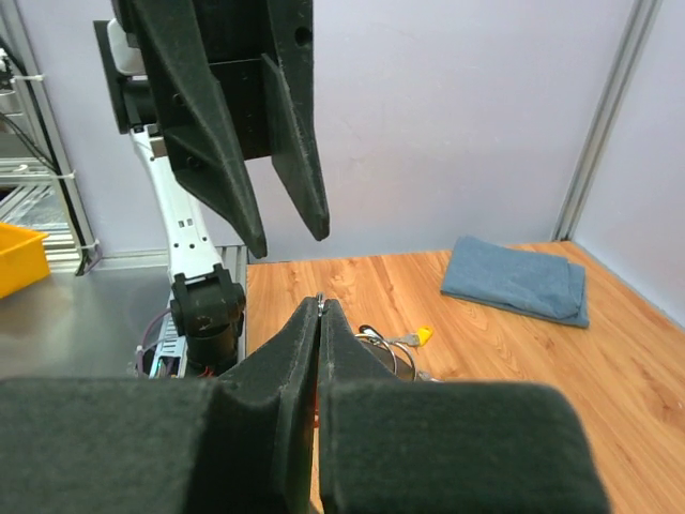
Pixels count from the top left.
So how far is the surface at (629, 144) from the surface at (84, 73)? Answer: 97.1 centimeters
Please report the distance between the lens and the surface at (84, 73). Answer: 64.7 centimeters
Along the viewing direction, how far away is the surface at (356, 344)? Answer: 10.1 centimeters
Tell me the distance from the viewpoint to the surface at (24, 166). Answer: 112.7 centimeters
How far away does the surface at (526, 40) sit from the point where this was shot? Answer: 73.9 centimeters
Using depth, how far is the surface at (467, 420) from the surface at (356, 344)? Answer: 7.0 centimeters
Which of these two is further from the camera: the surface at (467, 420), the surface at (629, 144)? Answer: the surface at (629, 144)
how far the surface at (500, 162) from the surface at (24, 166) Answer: 122.7 centimeters
